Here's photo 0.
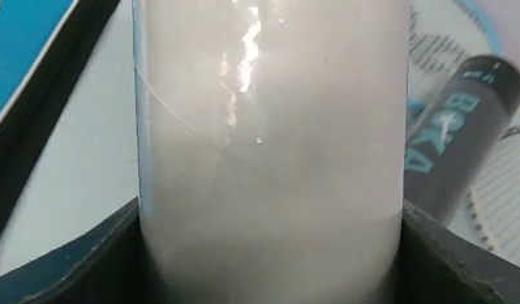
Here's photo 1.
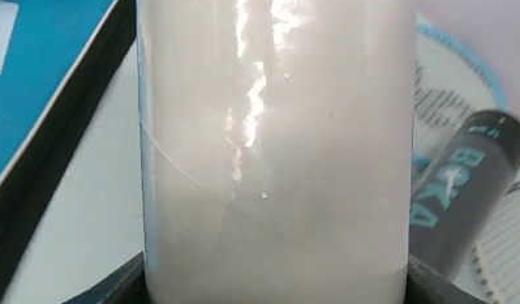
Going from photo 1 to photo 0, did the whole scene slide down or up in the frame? Up
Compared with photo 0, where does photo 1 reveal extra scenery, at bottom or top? Top
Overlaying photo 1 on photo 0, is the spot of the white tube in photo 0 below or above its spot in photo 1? Above
